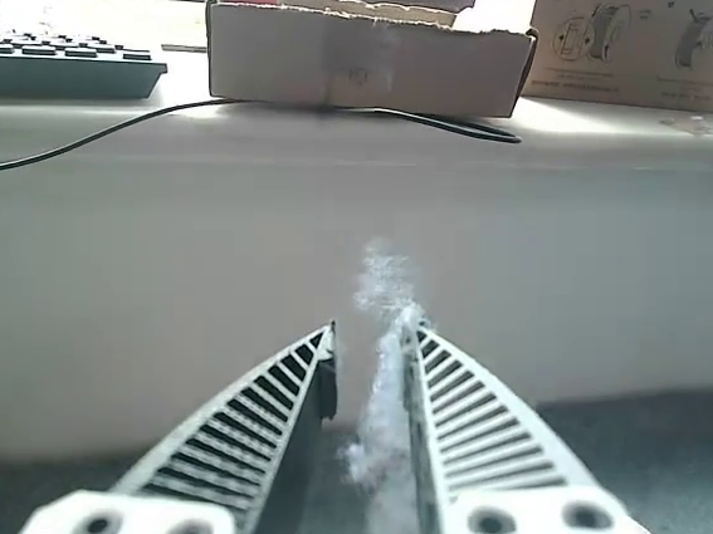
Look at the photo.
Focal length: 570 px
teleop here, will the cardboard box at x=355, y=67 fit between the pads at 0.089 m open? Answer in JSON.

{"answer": true}

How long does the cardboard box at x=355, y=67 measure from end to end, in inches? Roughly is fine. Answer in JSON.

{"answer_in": 7}

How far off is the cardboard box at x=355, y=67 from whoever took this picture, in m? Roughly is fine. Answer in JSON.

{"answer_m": 0.31}

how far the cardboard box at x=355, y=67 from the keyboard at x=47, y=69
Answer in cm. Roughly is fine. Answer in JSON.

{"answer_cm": 16}

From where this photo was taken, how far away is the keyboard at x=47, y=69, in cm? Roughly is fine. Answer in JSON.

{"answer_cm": 29}

